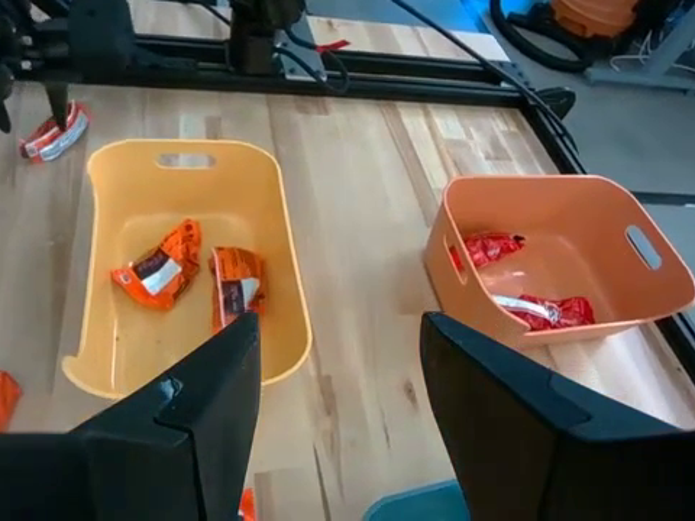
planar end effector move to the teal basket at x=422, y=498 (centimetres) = 5.0 to the right, then 15.3 down
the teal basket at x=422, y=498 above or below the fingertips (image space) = below
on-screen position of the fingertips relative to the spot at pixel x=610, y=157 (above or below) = below
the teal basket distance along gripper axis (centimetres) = 9.3
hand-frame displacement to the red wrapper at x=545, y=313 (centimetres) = 18.0 to the right, then 12.1 down, then 24.4 forward
